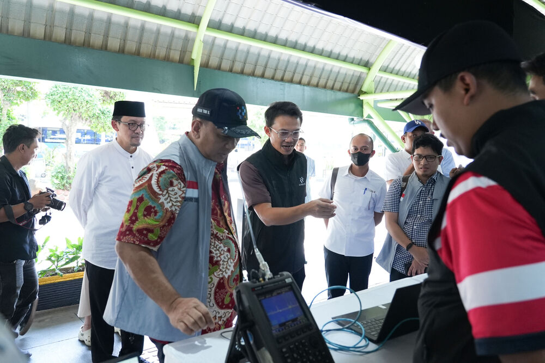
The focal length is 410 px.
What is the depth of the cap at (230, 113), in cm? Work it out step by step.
Edge pixels: (197, 101), (260, 137)
Physical size ≈ 25.6 cm
Size in pixels = sqrt((260 - 197)^2 + (137 - 101)^2) = 73 px
Depth = focal length * physical size / size in pixels = 410 * 25.6 / 73 = 143.8 cm
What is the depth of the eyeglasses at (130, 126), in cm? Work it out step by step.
Edge pixels: (117, 122), (145, 125)
Physical size ≈ 16.9 cm
Size in pixels = sqrt((145 - 117)^2 + (125 - 122)^2) = 28 px
Depth = focal length * physical size / size in pixels = 410 * 16.9 / 28 = 247.5 cm
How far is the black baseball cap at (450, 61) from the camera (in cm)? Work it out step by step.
Edge pixels: (392, 110), (513, 42)
Physical size ≈ 29.2 cm
Size in pixels = sqrt((513 - 392)^2 + (110 - 42)^2) = 139 px
Depth = focal length * physical size / size in pixels = 410 * 29.2 / 139 = 86.1 cm
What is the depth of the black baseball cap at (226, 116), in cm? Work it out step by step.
Edge pixels: (197, 101), (260, 137)
Physical size ≈ 25.6 cm
Size in pixels = sqrt((260 - 197)^2 + (137 - 101)^2) = 73 px
Depth = focal length * physical size / size in pixels = 410 * 25.6 / 73 = 143.8 cm
